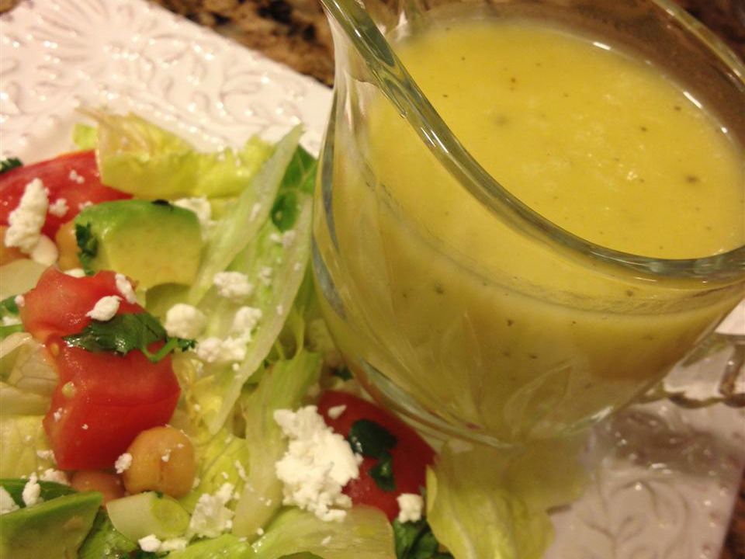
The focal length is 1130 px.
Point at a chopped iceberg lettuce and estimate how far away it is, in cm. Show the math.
Pixel: (168, 161)
Edge pixels: (77, 139), (283, 168)
Apparent span = √((283 − 77)² + (168 − 139)²) = 208 px
Physical span ≈ 3.6 cm
Depth = focal length × physical span / apparent span = 1130 × 3.6 / 208 = 19.6 cm
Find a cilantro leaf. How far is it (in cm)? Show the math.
Pixel: (128, 337)
Edge pixels: (64, 337), (195, 341)
Apparent span = √((195 − 64)² + (341 − 337)²) = 131 px
Physical span ≈ 1.8 cm
Depth = focal length × physical span / apparent span = 1130 × 1.8 / 131 = 15.5 cm
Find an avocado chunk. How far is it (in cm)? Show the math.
Pixel: (140, 240)
Edge pixels: (75, 230), (201, 249)
Apparent span = √((201 − 75)² + (249 − 230)²) = 127 px
Physical span ≈ 2.0 cm
Depth = focal length × physical span / apparent span = 1130 × 2.0 / 127 = 17.8 cm
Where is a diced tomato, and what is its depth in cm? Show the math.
Pixel: (95, 378)
Edge pixels: (53, 268), (121, 453)
Apparent span = √((121 − 53)² + (453 − 268)²) = 197 px
Physical span ≈ 2.8 cm
Depth = focal length × physical span / apparent span = 1130 × 2.8 / 197 = 16.1 cm
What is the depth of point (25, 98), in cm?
19.9
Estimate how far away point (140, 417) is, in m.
0.16
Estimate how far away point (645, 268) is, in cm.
13.0
